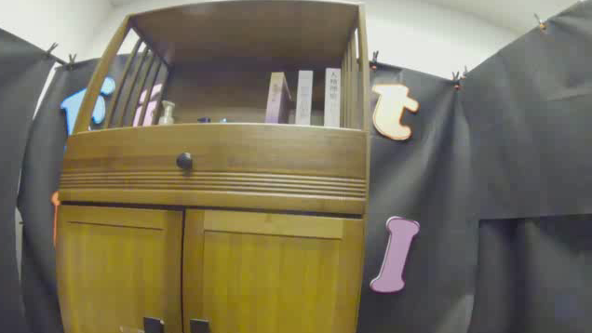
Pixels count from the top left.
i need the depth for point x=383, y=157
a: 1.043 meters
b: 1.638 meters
a
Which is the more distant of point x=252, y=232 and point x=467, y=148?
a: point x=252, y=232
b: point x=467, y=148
b
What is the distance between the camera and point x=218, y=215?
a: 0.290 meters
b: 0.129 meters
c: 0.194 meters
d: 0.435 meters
d
